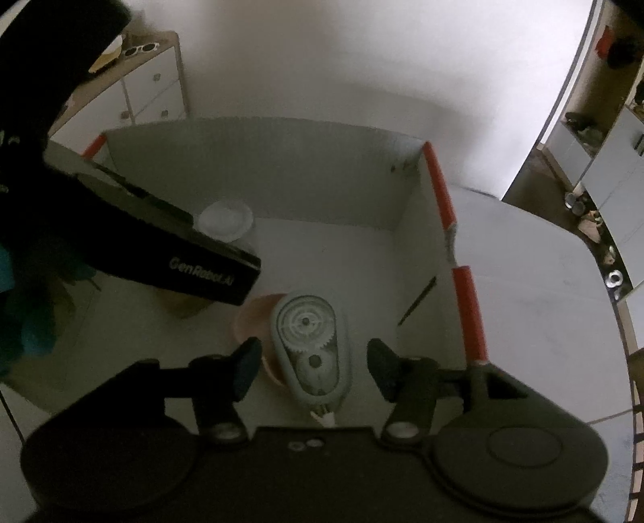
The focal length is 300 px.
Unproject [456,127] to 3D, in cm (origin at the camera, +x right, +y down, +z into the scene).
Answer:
(47.0, -49.4, 84.2)

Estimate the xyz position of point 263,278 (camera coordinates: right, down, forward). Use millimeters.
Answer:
(-43, 3, 241)

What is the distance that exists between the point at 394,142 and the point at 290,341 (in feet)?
0.51

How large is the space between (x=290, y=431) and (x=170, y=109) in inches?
40.21

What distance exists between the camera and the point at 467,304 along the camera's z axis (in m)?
0.13

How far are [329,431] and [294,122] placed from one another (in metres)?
0.20

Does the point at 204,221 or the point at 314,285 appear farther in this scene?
the point at 314,285

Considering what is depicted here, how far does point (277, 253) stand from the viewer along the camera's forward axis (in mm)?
255

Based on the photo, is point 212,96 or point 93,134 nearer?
point 93,134

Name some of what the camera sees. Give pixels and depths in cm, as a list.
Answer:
- pinkish round dish (252, 326): 20.0 cm
- grey translucent correction-tape dispenser (310, 350): 14.5 cm

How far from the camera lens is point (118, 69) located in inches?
20.31

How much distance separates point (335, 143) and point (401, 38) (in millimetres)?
750

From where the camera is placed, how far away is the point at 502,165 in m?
0.91

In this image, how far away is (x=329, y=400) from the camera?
134 millimetres

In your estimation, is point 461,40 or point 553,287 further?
point 461,40

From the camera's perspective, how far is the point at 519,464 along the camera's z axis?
42mm

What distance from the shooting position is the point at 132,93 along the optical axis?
564 mm

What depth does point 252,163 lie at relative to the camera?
0.22 metres
